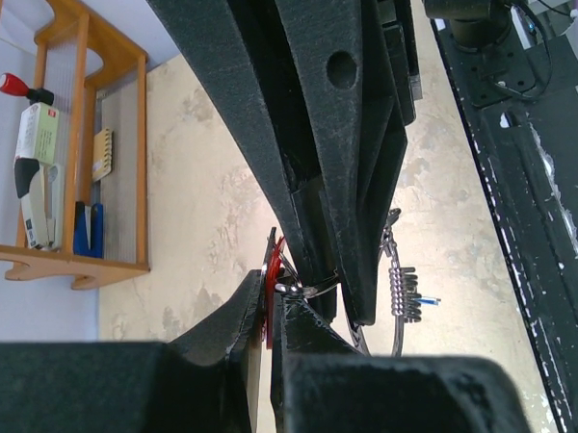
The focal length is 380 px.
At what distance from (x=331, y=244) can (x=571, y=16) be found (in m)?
0.494

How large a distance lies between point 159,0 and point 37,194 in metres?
0.591

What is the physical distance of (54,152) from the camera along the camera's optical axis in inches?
24.87

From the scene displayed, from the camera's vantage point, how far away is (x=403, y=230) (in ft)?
1.551

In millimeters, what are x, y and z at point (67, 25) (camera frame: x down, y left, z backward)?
(-366, 424, -711)

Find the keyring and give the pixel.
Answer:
[307,291]

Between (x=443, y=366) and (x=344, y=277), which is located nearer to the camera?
(x=443, y=366)

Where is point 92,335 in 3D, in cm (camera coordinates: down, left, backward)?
(23.3, 38.3, -73.0)

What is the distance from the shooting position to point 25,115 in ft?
2.093

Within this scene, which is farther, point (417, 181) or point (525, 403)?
point (417, 181)

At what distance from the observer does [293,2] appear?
87mm

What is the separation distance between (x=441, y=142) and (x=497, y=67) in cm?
10.7

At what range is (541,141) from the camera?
41.0cm

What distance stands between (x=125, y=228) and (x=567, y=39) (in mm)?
747

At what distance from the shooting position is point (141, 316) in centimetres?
67.0

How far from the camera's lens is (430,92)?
49.0 centimetres

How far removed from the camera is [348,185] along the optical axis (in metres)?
0.105

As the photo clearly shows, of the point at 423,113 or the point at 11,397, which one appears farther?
the point at 423,113

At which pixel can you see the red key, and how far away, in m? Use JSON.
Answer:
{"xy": [270, 291], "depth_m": 0.125}

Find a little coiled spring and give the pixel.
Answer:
(399, 291)
